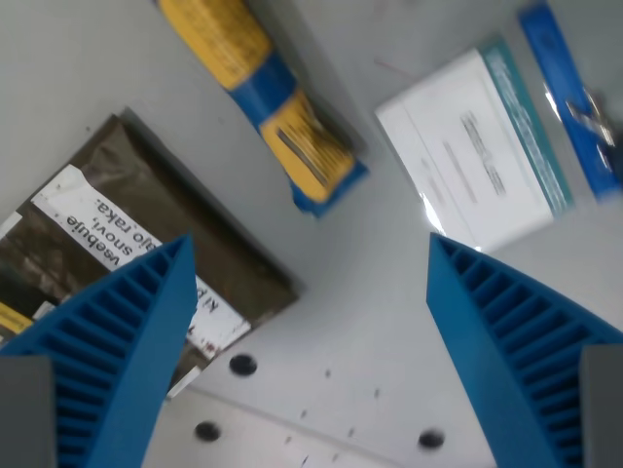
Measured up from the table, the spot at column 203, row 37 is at 0.03 meters.
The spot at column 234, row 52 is 0.03 meters above the table.
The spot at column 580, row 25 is 0.00 meters above the table.
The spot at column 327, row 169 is 0.03 meters above the table.
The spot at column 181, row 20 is 0.03 meters above the table.
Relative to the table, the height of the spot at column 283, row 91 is 0.03 meters.
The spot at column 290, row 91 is 0.03 meters above the table.
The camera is 0.31 meters above the table.
